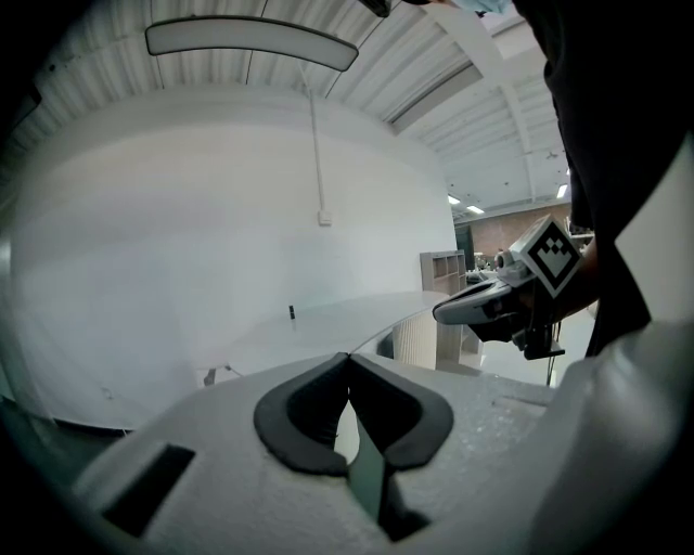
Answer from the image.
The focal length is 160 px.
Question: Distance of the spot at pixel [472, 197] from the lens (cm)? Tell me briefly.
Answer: Maybe 352.8cm.

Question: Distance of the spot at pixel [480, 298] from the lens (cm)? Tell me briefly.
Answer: Maybe 15.3cm.

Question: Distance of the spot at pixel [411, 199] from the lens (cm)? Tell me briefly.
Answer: Maybe 153.4cm.

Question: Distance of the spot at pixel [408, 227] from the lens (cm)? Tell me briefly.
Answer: Maybe 148.5cm.

